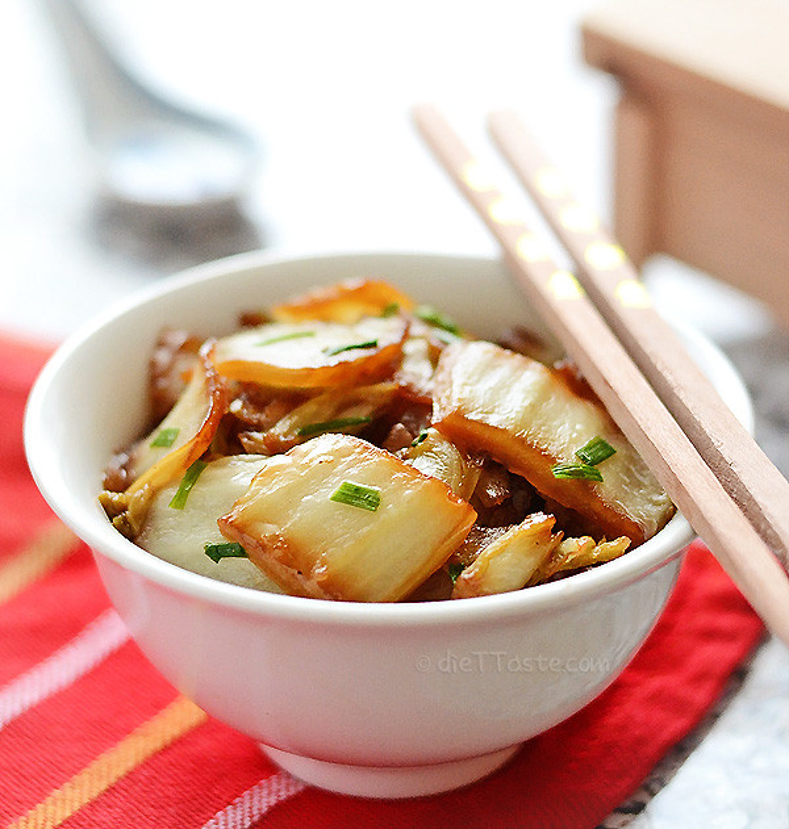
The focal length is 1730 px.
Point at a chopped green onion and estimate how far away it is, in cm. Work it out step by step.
Position in the image: (332, 425)
Opposite edges: (296, 432), (371, 418)
Apparent size = sqrt((371 - 296)**2 + (432 - 418)**2) = 76 px
Actual size ~ 1.3 cm
Distance from the camera = focal length * actual size / apparent size = 1730 * 1.3 / 76 = 29.6 cm
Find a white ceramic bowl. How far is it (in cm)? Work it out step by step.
Position in the image: (314, 648)
Opposite edges: (51, 364), (562, 716)
Apparent size = sqrt((562 - 51)**2 + (716 - 364)**2) = 621 px
Actual size ~ 9.6 cm
Distance from the camera = focal length * actual size / apparent size = 1730 * 9.6 / 621 = 26.7 cm
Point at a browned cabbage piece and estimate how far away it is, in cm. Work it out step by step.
Position in the image: (342, 528)
Opposite edges: (224, 515), (466, 531)
Apparent size = sqrt((466 - 224)**2 + (531 - 515)**2) = 243 px
Actual size ~ 3.7 cm
Distance from the camera = focal length * actual size / apparent size = 1730 * 3.7 / 243 = 26.3 cm
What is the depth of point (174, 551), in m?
0.273
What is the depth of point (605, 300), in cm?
30.4
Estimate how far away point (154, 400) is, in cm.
32.2
